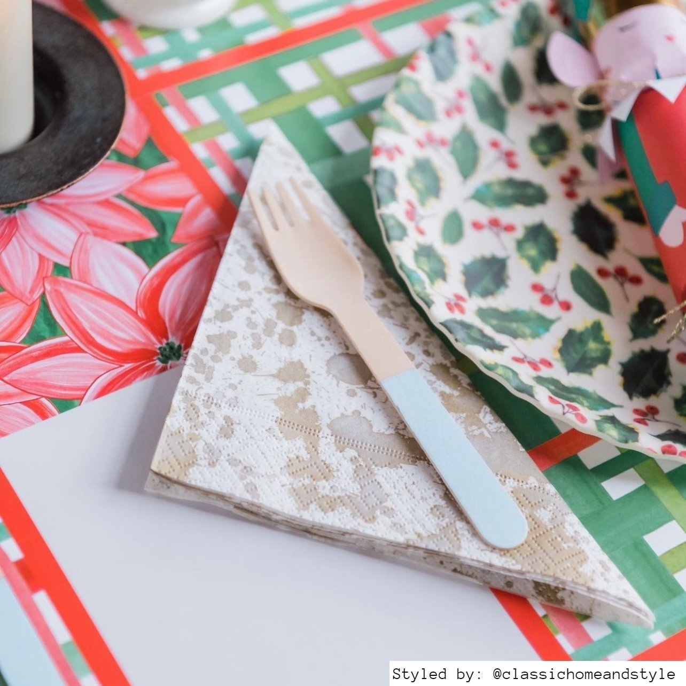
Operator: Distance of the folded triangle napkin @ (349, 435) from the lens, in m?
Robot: 0.427 metres
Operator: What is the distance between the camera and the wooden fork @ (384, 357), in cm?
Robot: 43.6 centimetres
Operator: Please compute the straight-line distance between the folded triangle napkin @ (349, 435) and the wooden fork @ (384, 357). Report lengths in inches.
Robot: 1.2 inches
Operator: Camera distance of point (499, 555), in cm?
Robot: 40.3 centimetres
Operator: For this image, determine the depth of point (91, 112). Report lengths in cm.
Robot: 46.2 centimetres
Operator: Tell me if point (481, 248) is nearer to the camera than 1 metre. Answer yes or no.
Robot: Yes
